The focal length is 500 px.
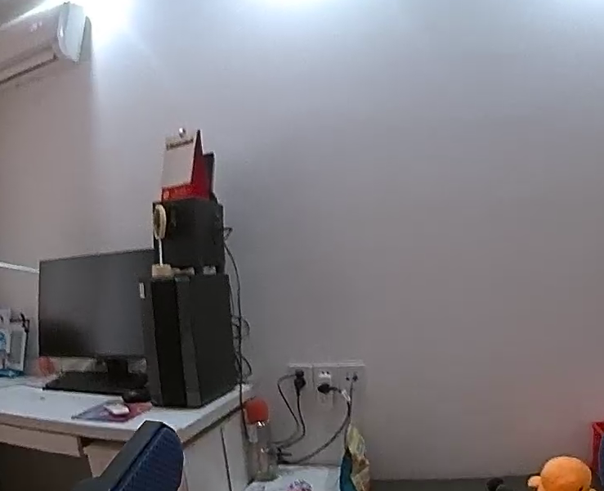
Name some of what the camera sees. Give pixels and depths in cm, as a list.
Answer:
- speaker (191, 341): 133.0 cm

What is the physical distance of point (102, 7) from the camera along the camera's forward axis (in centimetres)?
195.6

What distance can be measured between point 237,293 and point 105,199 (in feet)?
2.201

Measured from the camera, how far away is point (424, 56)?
5.094ft

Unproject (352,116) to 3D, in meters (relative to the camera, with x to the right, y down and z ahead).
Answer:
(0.156, -0.419, 1.600)

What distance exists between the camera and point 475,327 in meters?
1.450

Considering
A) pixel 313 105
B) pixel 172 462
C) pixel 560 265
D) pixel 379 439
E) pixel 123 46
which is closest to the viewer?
pixel 172 462

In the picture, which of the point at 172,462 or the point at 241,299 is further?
the point at 241,299

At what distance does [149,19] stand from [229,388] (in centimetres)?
146.6

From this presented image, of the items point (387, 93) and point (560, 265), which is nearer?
point (560, 265)

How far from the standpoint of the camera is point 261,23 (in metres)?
1.720

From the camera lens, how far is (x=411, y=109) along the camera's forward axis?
61.05 inches

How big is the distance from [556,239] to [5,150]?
2317mm

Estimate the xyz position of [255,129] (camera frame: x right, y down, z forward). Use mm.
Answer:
(-165, -392, 1688)

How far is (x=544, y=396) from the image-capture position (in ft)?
4.512

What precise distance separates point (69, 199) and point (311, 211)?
3.365ft

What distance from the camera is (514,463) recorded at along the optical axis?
4.536ft

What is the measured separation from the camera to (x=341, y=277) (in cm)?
157.1
